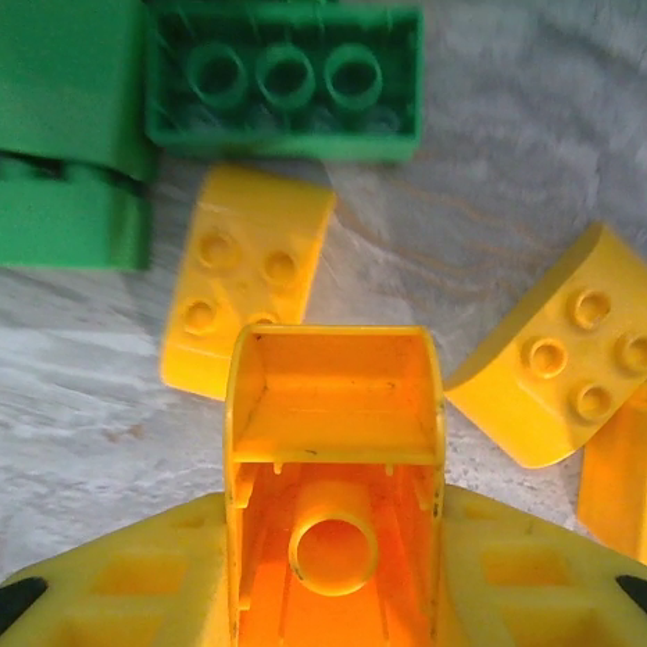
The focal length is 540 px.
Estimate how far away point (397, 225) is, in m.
0.150
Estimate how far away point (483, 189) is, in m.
0.149
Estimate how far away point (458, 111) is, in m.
0.148
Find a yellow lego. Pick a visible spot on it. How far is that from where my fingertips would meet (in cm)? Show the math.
Where the fingertips would meet: at (330, 519), depth ≈ 9.3 cm
Yellow lego: at (601, 320), depth ≈ 12.9 cm
Ahead = object depth − fingertip depth = 12.9 − 9.3 = 3.6 cm
Right of the fingertips ≈ 6.5 cm
Down from the fingertips ≈ -3.4 cm
Total distance = √(ahead² + right² + down²) = √(3.6² + 6.5² + (-3.4)²) = 8.2 cm
